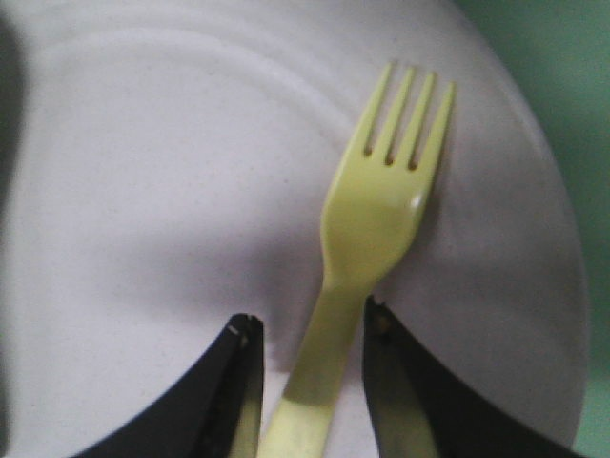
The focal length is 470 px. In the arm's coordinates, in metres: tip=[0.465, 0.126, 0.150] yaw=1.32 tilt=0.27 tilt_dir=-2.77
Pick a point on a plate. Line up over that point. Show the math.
Plate: pixel (187, 124)
Spot straight below the gripper: (322, 324)
Error right in the image: about -0.038 m
Error up in the image: about 0.056 m
Image right, in the arm's axes = (cos(yaw), sin(yaw)) = (cos(1.32), sin(1.32)) = (0.248, 0.969)
Image up, in the arm's axes = (-sin(yaw), cos(yaw)) = (-0.969, 0.248)
Move = error right * image right + error up * image up = -0.038 * (0.248, 0.969) + 0.056 * (-0.969, 0.248) = (-0.064, -0.023) m
Target = tip + move = (0.465, 0.126) + (-0.064, -0.023) = (0.401, 0.103) m
Length of the move = sqrt((-0.064)^2 + (-0.023)^2) = 0.068 m
Lined up before moving (within 0.02 m)? 0.068 >= 0.02, so no
